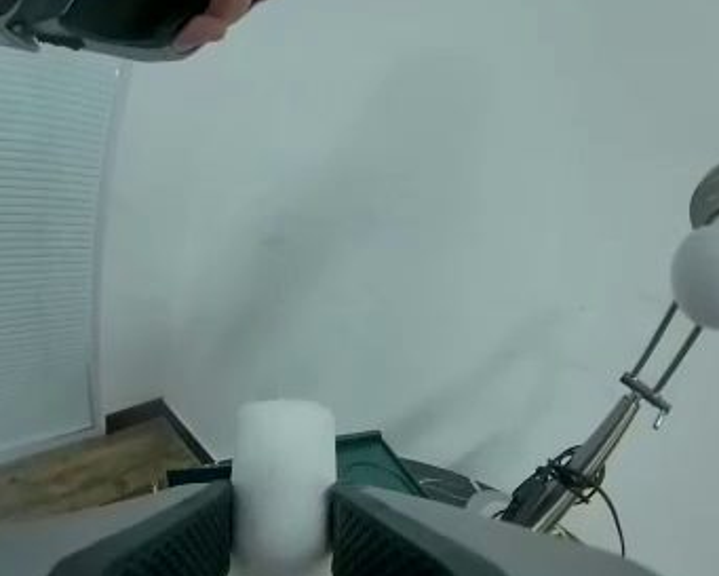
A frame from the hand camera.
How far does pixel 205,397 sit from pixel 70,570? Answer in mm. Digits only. 1047
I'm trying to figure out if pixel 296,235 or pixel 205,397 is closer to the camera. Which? pixel 296,235
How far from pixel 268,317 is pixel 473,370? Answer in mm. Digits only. 510
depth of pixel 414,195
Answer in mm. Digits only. 629
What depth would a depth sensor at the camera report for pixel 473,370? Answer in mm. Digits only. 587
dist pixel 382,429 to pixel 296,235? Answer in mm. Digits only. 494
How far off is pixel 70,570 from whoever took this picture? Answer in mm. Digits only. 28
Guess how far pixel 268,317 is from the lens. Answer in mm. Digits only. 809
